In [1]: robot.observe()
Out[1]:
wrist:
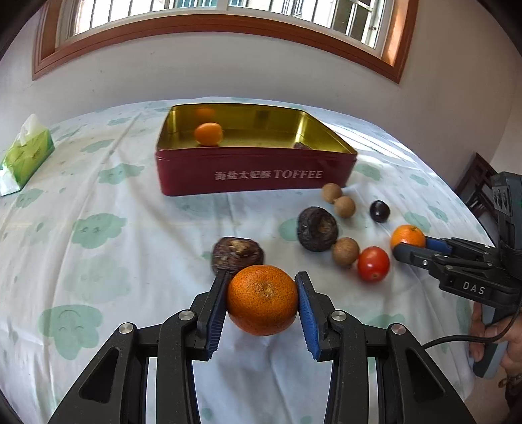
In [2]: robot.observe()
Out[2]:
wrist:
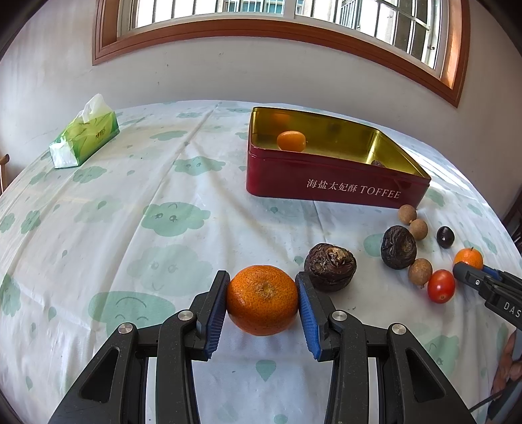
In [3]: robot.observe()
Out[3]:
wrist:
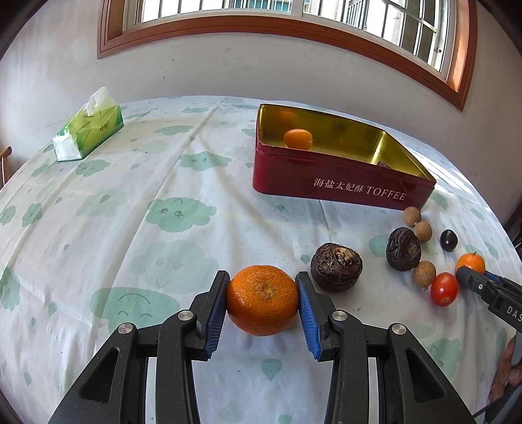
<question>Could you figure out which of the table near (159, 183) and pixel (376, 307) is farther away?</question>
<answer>the table near (159, 183)</answer>
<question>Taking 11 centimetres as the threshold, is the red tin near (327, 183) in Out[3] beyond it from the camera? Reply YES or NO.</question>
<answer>YES</answer>
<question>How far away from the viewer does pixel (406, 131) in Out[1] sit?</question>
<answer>about 82.9 centimetres</answer>
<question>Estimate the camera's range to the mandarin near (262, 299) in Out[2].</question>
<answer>about 9.4 centimetres</answer>
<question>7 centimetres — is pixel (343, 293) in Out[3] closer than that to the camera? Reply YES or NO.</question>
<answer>NO</answer>
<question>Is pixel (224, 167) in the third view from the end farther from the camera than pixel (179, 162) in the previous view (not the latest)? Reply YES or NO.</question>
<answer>NO</answer>
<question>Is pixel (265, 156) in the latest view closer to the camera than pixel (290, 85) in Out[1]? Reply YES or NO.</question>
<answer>YES</answer>
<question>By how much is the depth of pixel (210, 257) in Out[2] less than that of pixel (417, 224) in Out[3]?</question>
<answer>3.1 centimetres</answer>
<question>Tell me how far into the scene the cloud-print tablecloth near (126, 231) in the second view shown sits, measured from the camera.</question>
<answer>about 15.7 centimetres</answer>
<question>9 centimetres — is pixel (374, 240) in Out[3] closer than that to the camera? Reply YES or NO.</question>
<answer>NO</answer>
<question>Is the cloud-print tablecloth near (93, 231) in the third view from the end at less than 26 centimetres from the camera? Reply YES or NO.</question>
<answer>YES</answer>
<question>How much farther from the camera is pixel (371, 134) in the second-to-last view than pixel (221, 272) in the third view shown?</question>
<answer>21.4 centimetres</answer>
